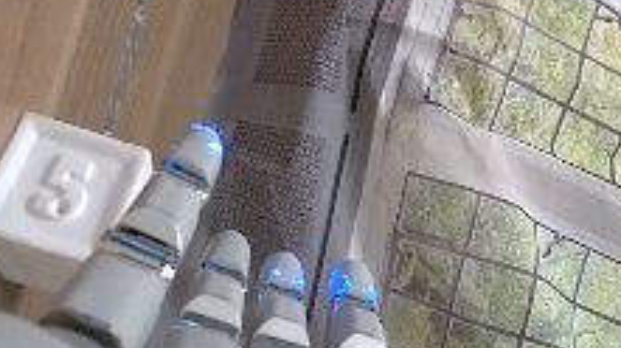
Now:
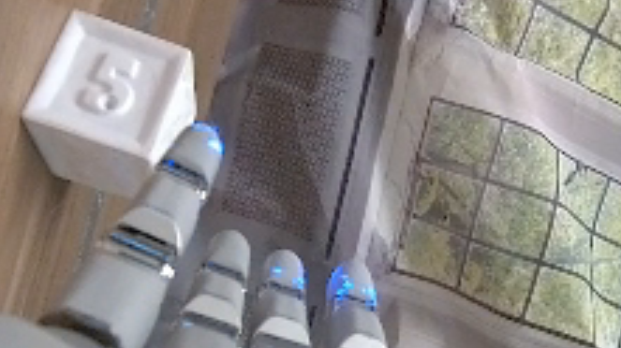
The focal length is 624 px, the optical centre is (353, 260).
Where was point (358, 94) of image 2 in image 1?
[333, 170]
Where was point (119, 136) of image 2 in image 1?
[71, 243]
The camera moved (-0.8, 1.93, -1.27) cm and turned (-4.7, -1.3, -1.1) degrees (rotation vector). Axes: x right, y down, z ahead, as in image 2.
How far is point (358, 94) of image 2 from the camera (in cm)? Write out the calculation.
Same point in image 1: (333, 170)
Lens distortion: small, but non-square pixels can throw off triangulation
Depth by eye ~ 60.5 cm
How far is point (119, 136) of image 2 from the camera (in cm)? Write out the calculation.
Same point in image 1: (71, 243)
Lens distortion: small, but non-square pixels can throw off triangulation
Depth by eye ~ 26.1 cm
